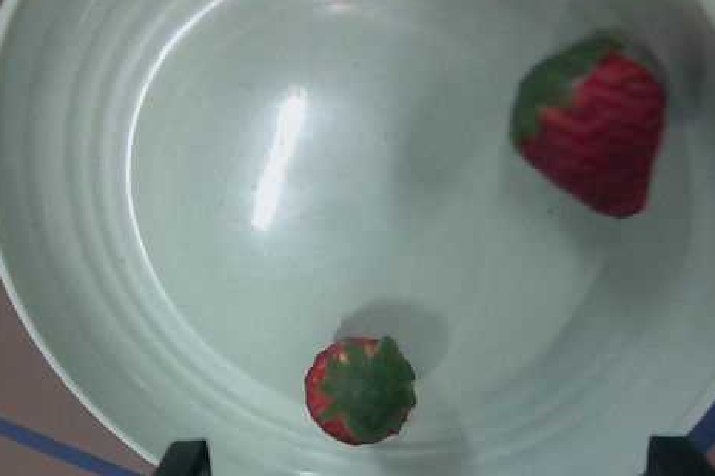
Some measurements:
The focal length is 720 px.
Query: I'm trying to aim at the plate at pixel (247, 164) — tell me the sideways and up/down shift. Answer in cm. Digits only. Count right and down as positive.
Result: [-4.6, -6.1]
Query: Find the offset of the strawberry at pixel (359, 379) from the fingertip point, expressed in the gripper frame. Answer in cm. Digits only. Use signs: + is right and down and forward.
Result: [-1.6, -0.4, +3.7]
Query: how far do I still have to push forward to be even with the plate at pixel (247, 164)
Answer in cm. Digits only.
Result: 4.5
